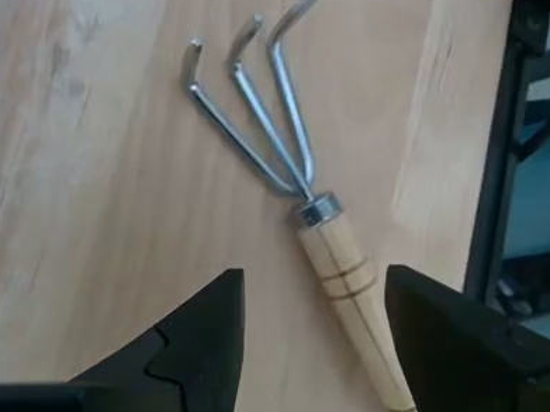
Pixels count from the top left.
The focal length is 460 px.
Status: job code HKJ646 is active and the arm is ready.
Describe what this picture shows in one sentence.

A small hand rake with three bent metal prongs and a pale wooden handle lies on a wooden surface, with black gripper fingers in the foreground.

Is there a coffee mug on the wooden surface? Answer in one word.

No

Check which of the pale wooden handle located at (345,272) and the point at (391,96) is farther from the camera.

point at (391,96)

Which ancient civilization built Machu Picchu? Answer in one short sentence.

Machu Picchu was built by the Inca.

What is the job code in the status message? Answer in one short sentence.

The job code is HKJ646.

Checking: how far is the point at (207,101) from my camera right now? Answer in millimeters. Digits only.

131

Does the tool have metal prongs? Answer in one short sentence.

Yes, the tool has metal prongs.

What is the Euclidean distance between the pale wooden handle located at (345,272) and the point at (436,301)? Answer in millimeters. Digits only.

56

